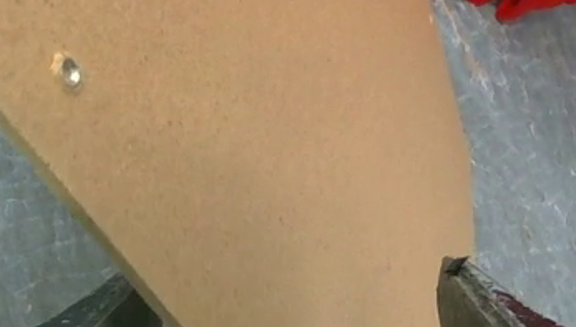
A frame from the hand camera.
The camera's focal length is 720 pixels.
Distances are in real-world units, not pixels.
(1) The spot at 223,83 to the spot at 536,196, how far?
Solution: 40.8 cm
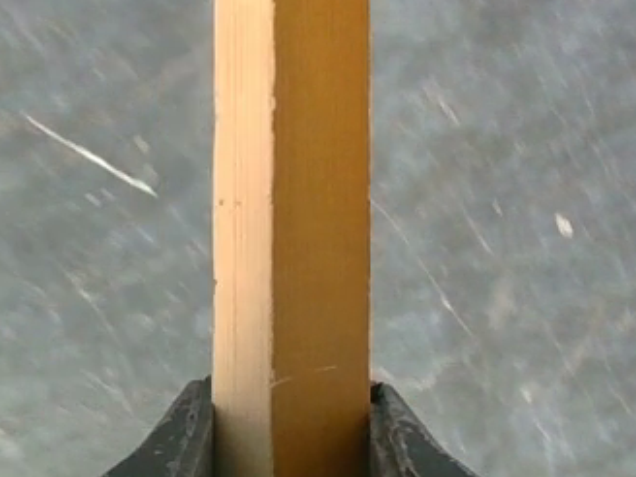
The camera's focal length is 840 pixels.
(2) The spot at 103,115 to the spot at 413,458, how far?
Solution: 32.9 cm
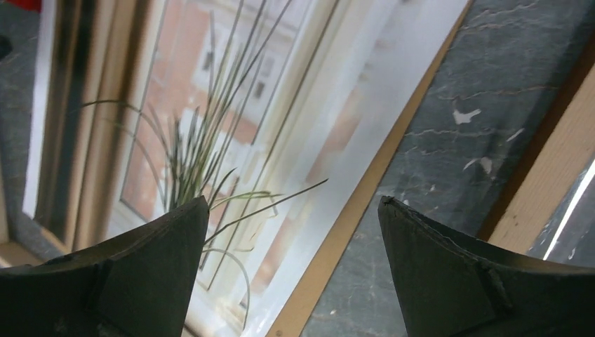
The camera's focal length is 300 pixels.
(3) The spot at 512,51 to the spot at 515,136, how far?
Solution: 3.7 cm
